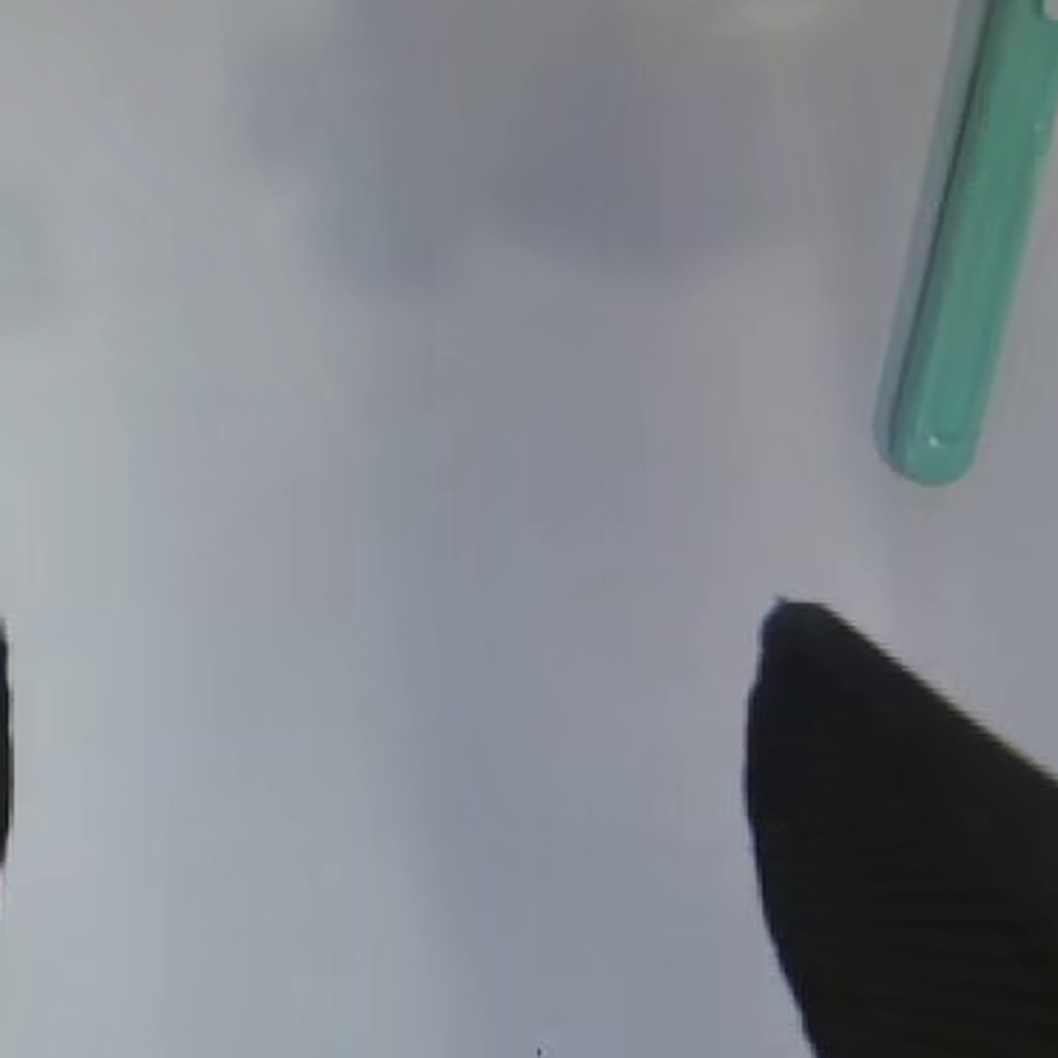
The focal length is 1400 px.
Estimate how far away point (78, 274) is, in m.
0.259
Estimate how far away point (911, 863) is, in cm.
9.0
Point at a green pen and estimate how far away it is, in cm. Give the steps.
Pixel: (994, 191)
Opposite edges: (956, 151), (1041, 171)
Size in pixels = sqrt((1041 - 956)^2 + (171 - 151)^2) = 87 px
Physical size ≈ 1.6 cm
Distance from the camera = focal length * physical size / size in pixels = 1400 * 1.6 / 87 = 25.7 cm
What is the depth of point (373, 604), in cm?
26.6
